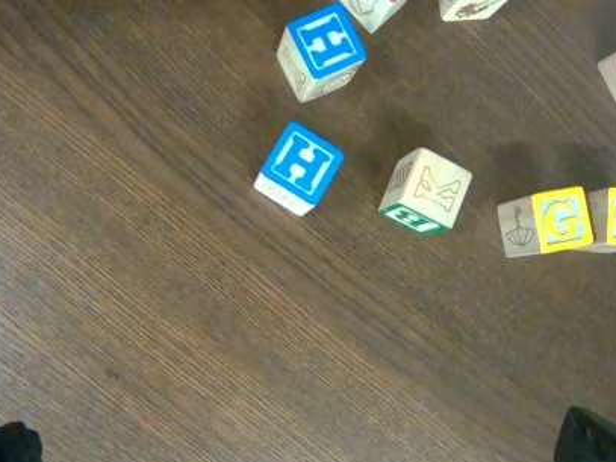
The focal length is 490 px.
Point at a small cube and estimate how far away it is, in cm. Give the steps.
Location: (321, 53)
Opposite edges: (283, 70), (358, 35)
Apparent size = √((358 − 283)² + (70 − 35)²) = 83 px
Physical size ≈ 4.1 cm
Distance from the camera = focal length × physical size ÷ apparent size = 490 × 4.1 ÷ 83 = 24.2 cm
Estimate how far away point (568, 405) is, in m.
0.277
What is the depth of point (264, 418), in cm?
24.8
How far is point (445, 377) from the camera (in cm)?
26.5
